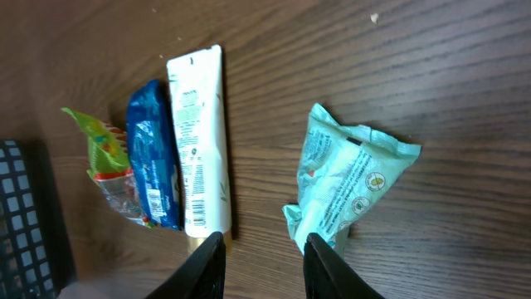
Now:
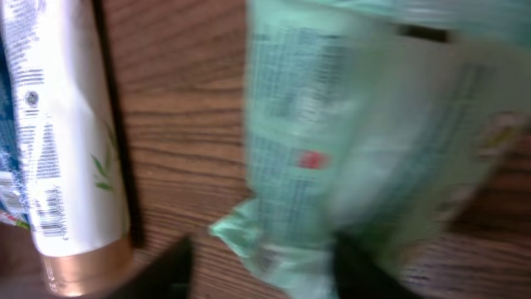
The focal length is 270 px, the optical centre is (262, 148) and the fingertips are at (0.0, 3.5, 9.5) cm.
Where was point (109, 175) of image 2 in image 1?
[226, 193]
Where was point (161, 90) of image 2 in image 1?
[258, 146]
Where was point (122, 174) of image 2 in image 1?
[230, 192]
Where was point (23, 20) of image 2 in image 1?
[190, 110]
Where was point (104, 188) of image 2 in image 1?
[224, 200]
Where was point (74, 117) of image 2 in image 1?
[213, 161]
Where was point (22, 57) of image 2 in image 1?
[189, 129]
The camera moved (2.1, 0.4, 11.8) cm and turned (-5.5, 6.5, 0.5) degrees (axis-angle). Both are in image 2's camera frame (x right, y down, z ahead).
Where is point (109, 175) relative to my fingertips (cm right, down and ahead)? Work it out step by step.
Match in image 1: (226, 193)
Lens distortion: small
With the camera's turn undone = (226, 193) rotated by (5.5, -6.5, -0.5) degrees = (195, 168)
Parallax in x = 195 - 109 = 86 px
Pixels from centre = 195 - 262 = -67 px
Depth = (focal length * move right - pixels from centre * move ahead) / parallax = (270 * 2.1 - (-67) * 11.8) / 86 = (567 - (-790.6)) / 86 = 1357.6 / 86 = 15.8 cm
Right of the camera = (x - centre x) * depth / focal length = (109 - 262) * 15.8 / 270 = -9.0 cm
Down from the camera = (y - centre y) * depth / focal length = (175 - 148) * 15.8 / 270 = 1.6 cm
Offset = (right, down, depth) - fingertips = (-9.0, 1.6, 15.8) - (0.0, 3.5, 9.5) = (-9.0, -1.9, 6.3) cm
Between the fingers? no
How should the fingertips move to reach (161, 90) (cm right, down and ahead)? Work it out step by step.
Match in image 1: (258, 146)
Lens distortion: small
With the camera's turn undone = (258, 146) rotated by (5.5, -6.5, -0.5) degrees = (227, 120)
Parallax in x = 227 - 161 = 66 px
Pixels from centre = 227 - 262 = -35 px
Depth = (focal length * move right - pixels from centre * move ahead) / parallax = (270 * 2.1 - (-35) * 11.8) / 66 = (567 - (-413)) / 66 = 980 / 66 = 14.8 cm
Right of the camera = (x - centre x) * depth / focal length = (161 - 262) * 14.8 / 270 = -5.5 cm
Down from the camera = (y - centre y) * depth / focal length = (90 - 148) * 14.8 / 270 = -3.2 cm
Offset = (right, down, depth) - fingertips = (-5.5, -3.2, 14.8) - (0.0, 3.5, 9.5) = (-5.5, -6.7, 5.3) cm
Between the fingers? no
